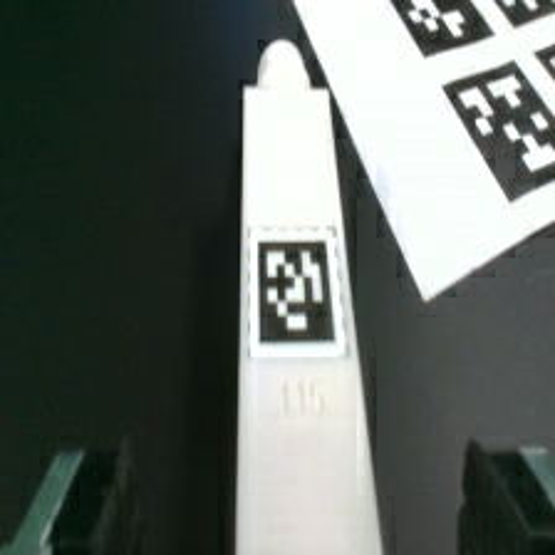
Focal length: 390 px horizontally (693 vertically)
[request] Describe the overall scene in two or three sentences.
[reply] A long white tapered piece with a rounded tip and a black-and-white square-patterned tag lies on a dark surface. A white sheet printed with similar markers is partly in view, and dark gripper fingers show at the lower edges of the picture.
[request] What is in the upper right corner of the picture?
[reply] A white sheet printed with black-and-white markers
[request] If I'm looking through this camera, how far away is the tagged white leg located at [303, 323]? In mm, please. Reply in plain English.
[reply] I'd say 104 millimetres.
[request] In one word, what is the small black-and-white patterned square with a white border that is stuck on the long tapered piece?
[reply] Tag
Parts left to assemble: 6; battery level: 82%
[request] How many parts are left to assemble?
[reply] There are 6 parts left to assemble.
